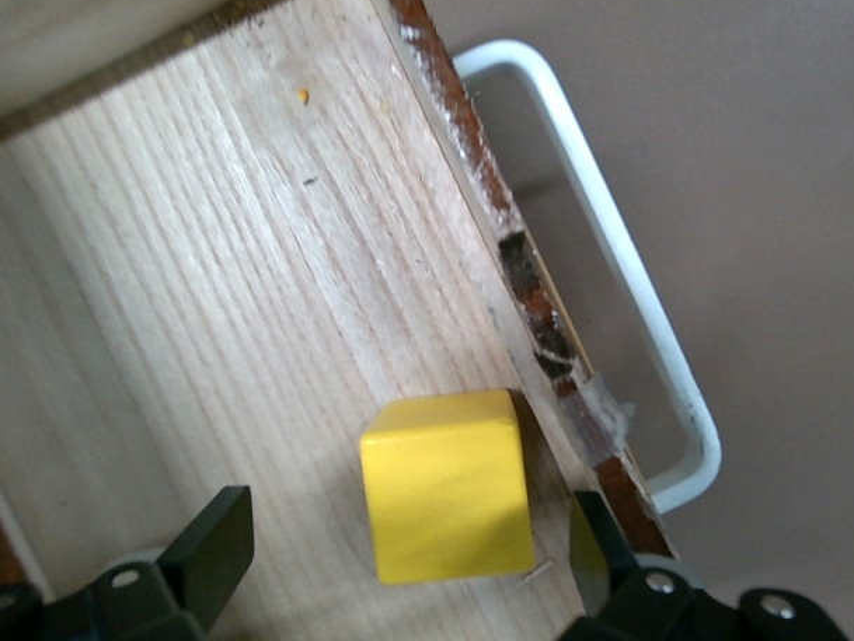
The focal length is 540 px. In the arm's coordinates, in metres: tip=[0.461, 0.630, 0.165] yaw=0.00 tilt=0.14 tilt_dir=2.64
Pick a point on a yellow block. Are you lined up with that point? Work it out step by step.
Yellow block: at (441, 457)
Going straight down, the gripper lands at: (417, 501)
Gap right in the image ≈ 0.007 m
Gap up in the image ≈ 0.014 m
Image right, in the arm's axes = (cos(yaw), sin(yaw)) = (cos(0.00), sin(0.00)) = (1.000, 0.000)
Image up, in the arm's axes = (-sin(yaw), cos(yaw)) = (0.000, 1.000)
Move = gap right · image right + gap up · image up = 0.007 · (1.000, 0.000) + 0.014 · (0.000, 1.000) = (0.007, 0.014) m
Target = tip + move = (0.461, 0.630) + (0.007, 0.014) = (0.468, 0.644) m
Length of the move = √(0.007² + 0.014²) = 0.016 m
Lined up (within 0.02 m)? 0.016 < 0.02, so yes
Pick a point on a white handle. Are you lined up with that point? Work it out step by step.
White handle: at (675, 487)
Going straight down, the gripper lands at: (417, 501)
Gap right in the image ≈ 0.083 m
Gap up in the image ≈ -0.003 m
Image right, in the arm's axes = (cos(yaw), sin(yaw)) = (cos(0.00), sin(0.00)) = (1.000, 0.000)
Image up, in the arm's axes = (-sin(yaw), cos(yaw)) = (0.000, 1.000)
Move = gap right · image right + gap up · image up = 0.083 · (1.000, 0.000) + (-0.003) · (0.000, 1.000) = (0.083, -0.003) m
Target = tip + move = (0.461, 0.630) + (0.083, -0.003) = (0.544, 0.627) m
Length of the move = √(0.083² + (-0.003)²) = 0.083 m
Lined up (within 0.02 m)? 0.083 ≥ 0.02, so no
